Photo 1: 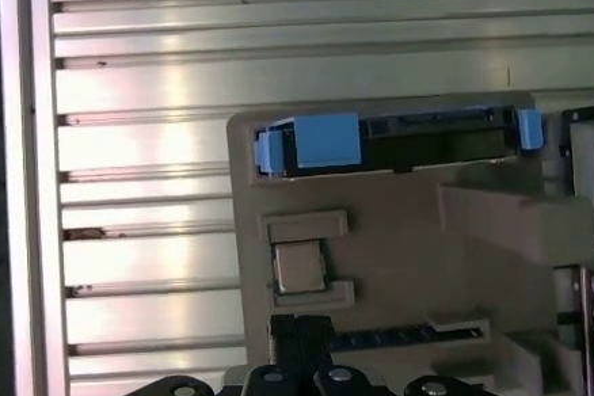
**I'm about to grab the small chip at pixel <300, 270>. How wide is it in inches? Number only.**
1.3

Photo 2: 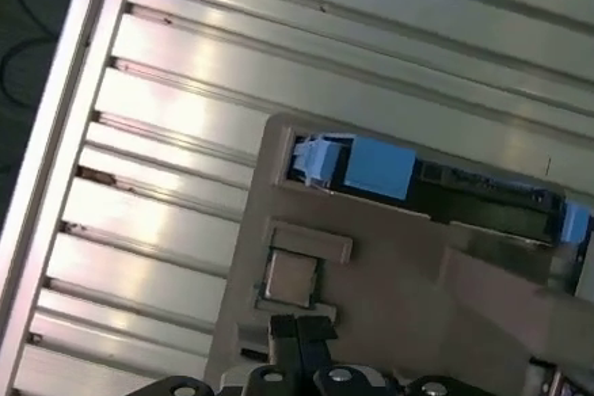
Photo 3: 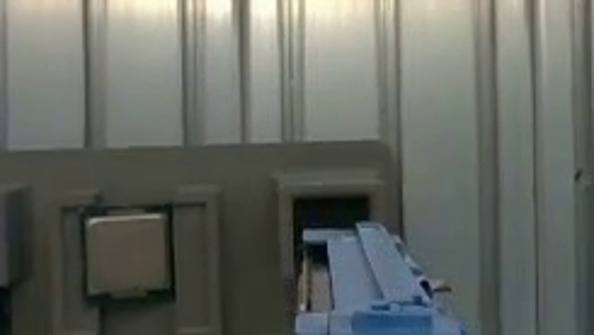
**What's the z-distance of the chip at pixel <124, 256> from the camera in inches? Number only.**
14.6

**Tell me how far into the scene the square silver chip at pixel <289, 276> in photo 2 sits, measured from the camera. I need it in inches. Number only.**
14.1

